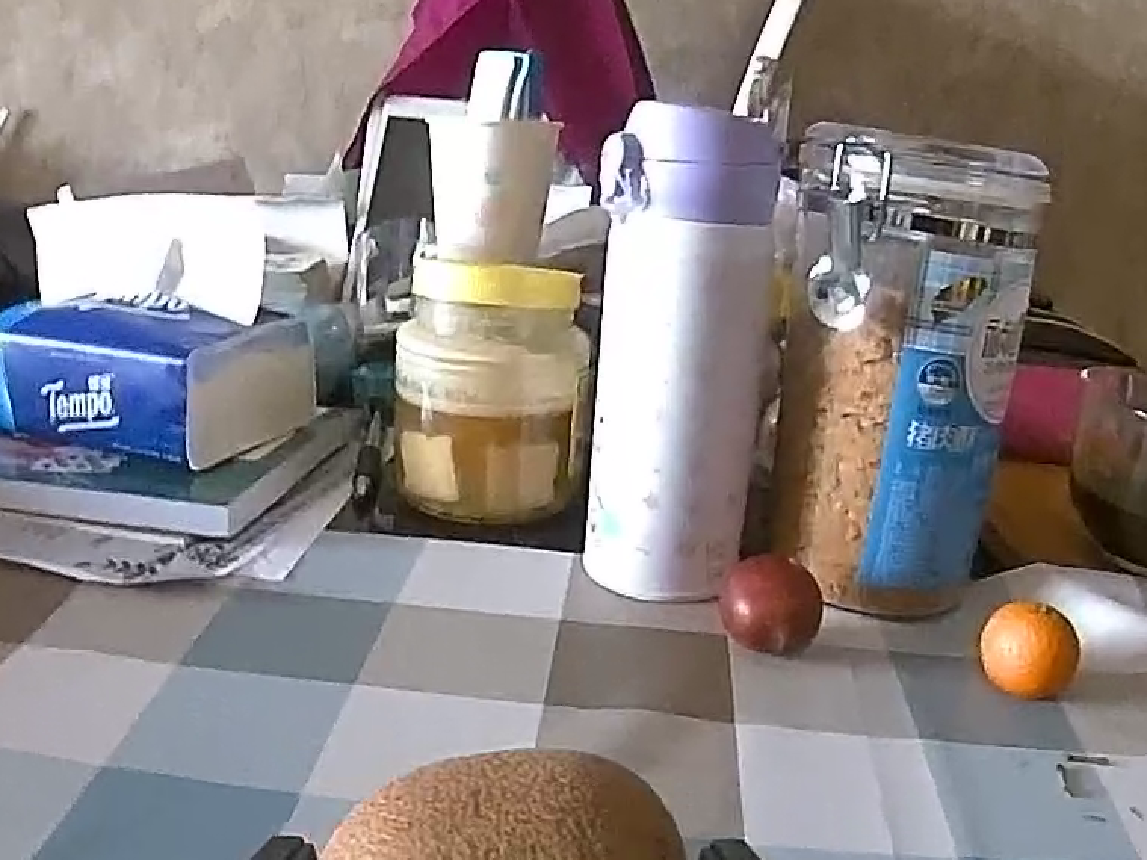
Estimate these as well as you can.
Operator: Sliding the camera sideways to centre the cereal jar, which way should it move, right or left?
Robot: Right
Operator: Imagine showing someone this image flipped left-to-right; which object would they see farther right, the small orange at pixel <1026, 646> or the white flask?
Robot: The white flask
Operator: If the small orange at pixel <1026, 646> were turned to face the white flask, would it be facing to the left or right in the photo?
Robot: Left
Operator: Compared with the right side of the image, does the left side show more or less of the cereal jar?
Robot: Less
